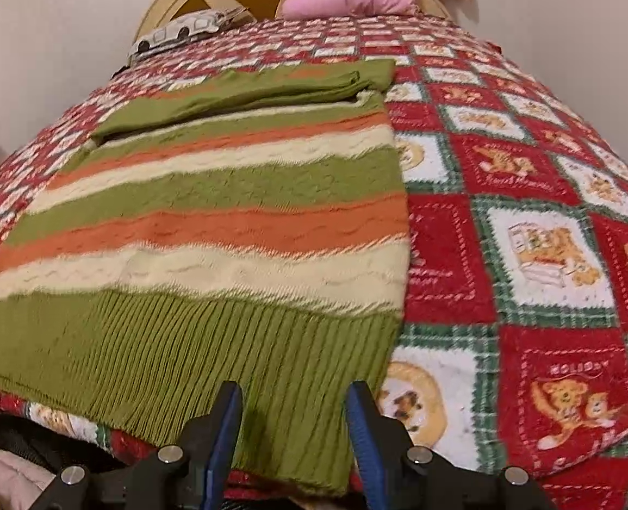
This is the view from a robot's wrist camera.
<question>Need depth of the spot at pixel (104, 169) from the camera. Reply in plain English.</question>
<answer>It's roughly 0.325 m from the lens.</answer>
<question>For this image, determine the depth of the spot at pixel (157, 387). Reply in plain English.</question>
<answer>It's roughly 0.148 m from the lens.</answer>
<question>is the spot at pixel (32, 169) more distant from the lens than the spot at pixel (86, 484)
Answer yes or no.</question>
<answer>yes</answer>
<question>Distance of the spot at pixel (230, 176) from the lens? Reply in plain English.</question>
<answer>It's roughly 0.252 m from the lens.</answer>
